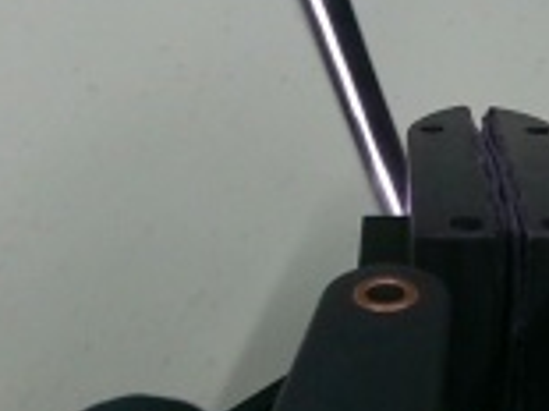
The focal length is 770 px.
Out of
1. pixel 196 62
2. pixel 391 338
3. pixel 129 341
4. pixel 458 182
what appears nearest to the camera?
pixel 391 338

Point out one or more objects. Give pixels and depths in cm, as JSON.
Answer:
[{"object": "spoon", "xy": [334, 33], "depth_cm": 15.1}]

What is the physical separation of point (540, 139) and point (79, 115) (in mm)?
82

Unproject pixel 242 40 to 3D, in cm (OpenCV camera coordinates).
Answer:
(-0.5, -3.1, 15.1)

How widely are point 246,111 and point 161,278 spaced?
0.035 meters

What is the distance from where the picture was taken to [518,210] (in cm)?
8.4

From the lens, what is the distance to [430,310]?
73 mm

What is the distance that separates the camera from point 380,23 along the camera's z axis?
0.153 m

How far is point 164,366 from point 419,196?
0.053 meters

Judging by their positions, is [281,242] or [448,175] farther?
[281,242]

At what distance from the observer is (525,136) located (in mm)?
100

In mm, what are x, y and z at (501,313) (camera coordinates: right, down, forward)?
(25, 12, 83)

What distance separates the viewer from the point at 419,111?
5.60 inches

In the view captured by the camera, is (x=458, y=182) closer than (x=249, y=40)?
Yes

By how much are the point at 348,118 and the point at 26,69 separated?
58 mm

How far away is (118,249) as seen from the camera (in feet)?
0.428

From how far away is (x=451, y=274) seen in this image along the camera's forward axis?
8.1cm

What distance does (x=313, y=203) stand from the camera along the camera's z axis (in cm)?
13.3
